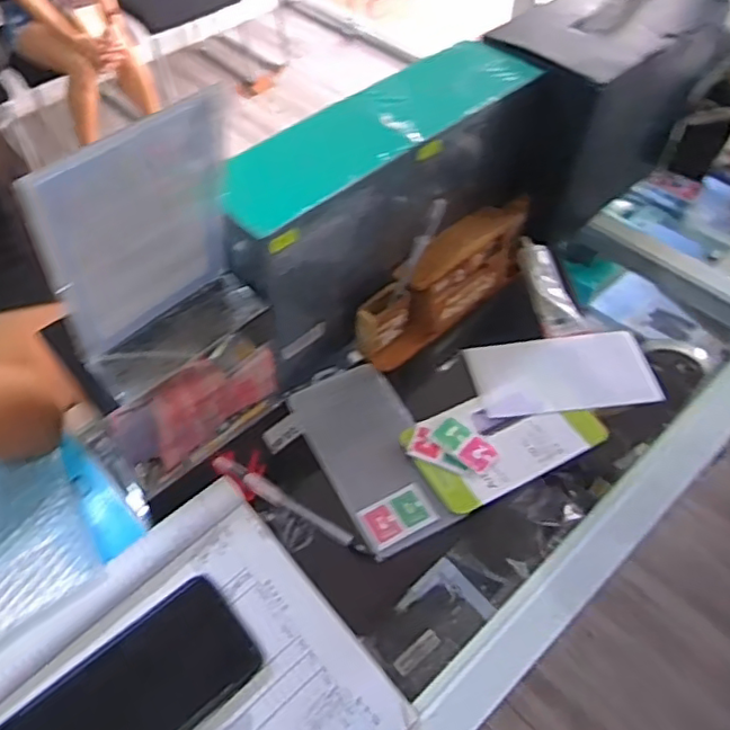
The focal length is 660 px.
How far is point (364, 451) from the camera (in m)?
0.564
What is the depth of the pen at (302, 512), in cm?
53.3
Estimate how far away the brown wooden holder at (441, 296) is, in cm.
64.2
